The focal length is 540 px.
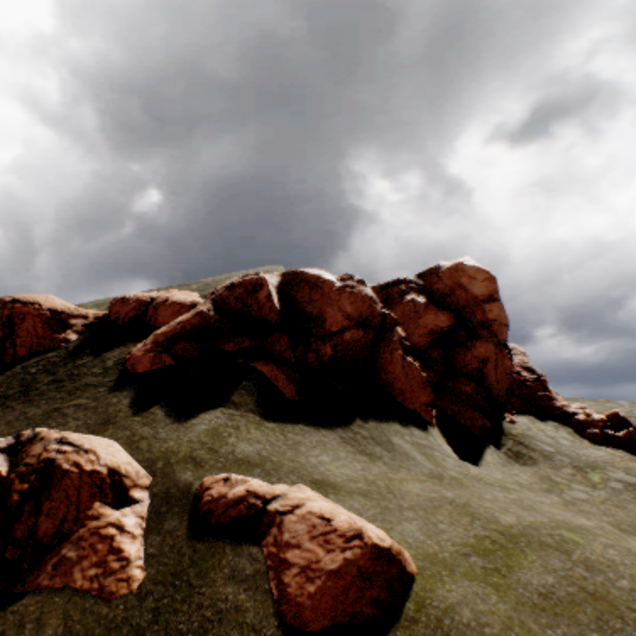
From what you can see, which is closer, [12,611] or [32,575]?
[12,611]

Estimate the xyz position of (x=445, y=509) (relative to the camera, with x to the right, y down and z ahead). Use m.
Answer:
(3.06, 4.81, 13.44)

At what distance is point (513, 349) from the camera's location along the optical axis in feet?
108

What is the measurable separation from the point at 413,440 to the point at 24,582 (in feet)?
41.4

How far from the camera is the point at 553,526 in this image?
14.2 meters

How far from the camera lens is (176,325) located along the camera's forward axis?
19.4 meters

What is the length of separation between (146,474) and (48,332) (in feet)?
43.1

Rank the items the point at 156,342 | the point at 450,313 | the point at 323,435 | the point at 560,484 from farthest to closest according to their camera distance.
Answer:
the point at 450,313 > the point at 560,484 > the point at 156,342 > the point at 323,435

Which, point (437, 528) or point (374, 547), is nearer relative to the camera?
point (374, 547)

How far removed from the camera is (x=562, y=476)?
21720mm

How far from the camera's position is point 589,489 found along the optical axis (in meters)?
20.7

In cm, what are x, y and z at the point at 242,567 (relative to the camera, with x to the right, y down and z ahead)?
(-150, 494, 1009)

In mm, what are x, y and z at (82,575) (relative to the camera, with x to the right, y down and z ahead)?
(-4851, 5330, 10115)

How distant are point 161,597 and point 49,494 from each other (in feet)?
12.7

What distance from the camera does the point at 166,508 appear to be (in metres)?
11.8

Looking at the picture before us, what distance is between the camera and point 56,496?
11.4 meters

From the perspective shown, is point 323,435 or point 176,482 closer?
point 176,482

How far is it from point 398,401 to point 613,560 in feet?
29.0

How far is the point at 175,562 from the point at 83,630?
6.80 ft

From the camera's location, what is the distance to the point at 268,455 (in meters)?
14.0

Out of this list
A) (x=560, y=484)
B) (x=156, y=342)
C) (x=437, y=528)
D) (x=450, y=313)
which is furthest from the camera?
(x=450, y=313)

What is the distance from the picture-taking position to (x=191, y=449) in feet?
45.4

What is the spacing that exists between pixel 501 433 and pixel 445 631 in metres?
16.7
